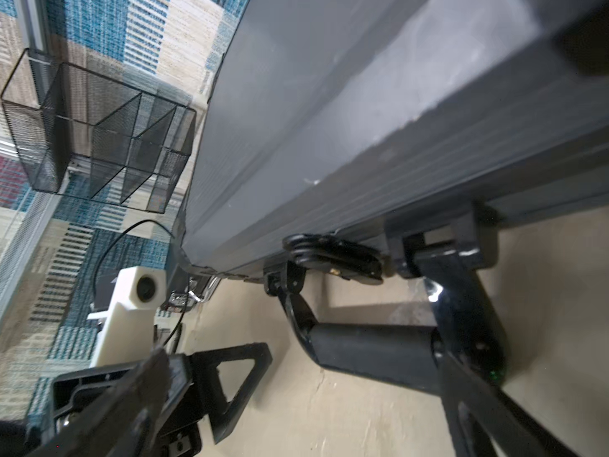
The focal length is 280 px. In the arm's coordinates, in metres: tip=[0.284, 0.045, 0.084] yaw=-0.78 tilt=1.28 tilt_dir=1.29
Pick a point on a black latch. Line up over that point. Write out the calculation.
Black latch: pixel (334, 260)
Going straight down, the gripper lands at: (410, 369)
Offset right in the picture ≈ -0.008 m
Offset up in the picture ≈ 0.040 m
Picture right, in the arm's axes = (cos(yaw), sin(yaw)) = (cos(-0.78), sin(-0.78)) = (0.711, -0.703)
Picture up, in the arm's axes = (-sin(yaw), cos(yaw)) = (0.703, 0.711)
Move = offset right × picture right + offset up × picture up = -0.008 × (0.711, -0.703) + 0.040 × (0.703, 0.711) = (0.022, 0.034) m
Target = tip + move = (0.284, 0.045) + (0.022, 0.034) = (0.306, 0.079) m
Length of the move = √(0.022² + 0.034²) = 0.040 m
Already lined up (within 0.02 m)? 0.040 ≥ 0.02, so no
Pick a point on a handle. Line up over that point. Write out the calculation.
Handle: pixel (368, 345)
Going straight down, the gripper lands at: (410, 369)
Offset right in the picture ≈ -0.020 m
Offset up in the picture ≈ 0.010 m
Picture right, in the arm's axes = (cos(yaw), sin(yaw)) = (cos(-0.78), sin(-0.78)) = (0.711, -0.703)
Picture up, in the arm's axes = (-sin(yaw), cos(yaw)) = (0.703, 0.711)
Move = offset right × picture right + offset up × picture up = -0.020 × (0.711, -0.703) + 0.010 × (0.703, 0.711) = (-0.007, 0.021) m
Target = tip + move = (0.284, 0.045) + (-0.007, 0.021) = (0.277, 0.066) m
Length of the move = √((-0.007)² + 0.021²) = 0.022 m
Already lined up (within 0.02 m)? 0.022 ≥ 0.02, so no
